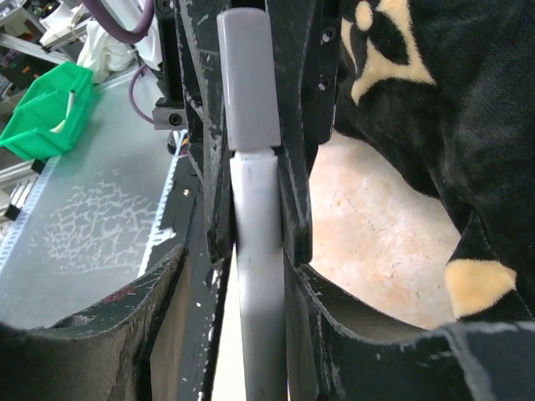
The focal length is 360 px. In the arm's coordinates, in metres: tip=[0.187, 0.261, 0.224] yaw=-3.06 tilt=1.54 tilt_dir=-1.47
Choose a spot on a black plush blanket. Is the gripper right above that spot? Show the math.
Black plush blanket: pixel (468, 79)
Going straight down, the gripper lands at: (347, 369)
Gap right in the image: about 0.132 m
Gap up in the image: about 0.124 m
Image right, in the arm's axes = (cos(yaw), sin(yaw)) = (cos(-3.06), sin(-3.06)) = (-0.997, -0.082)
Image up, in the arm's axes = (-sin(yaw), cos(yaw)) = (0.082, -0.997)
Move = gap right * image right + gap up * image up = 0.132 * (-0.997, -0.082) + 0.124 * (0.082, -0.997) = (-0.121, -0.134) m
Target = tip + move = (0.187, 0.261) + (-0.121, -0.134) = (0.066, 0.127) m
Distance to move = sqrt((-0.121)^2 + (-0.134)^2) = 0.181 m
Lined up (within 0.02 m)? 0.181 >= 0.02, so no
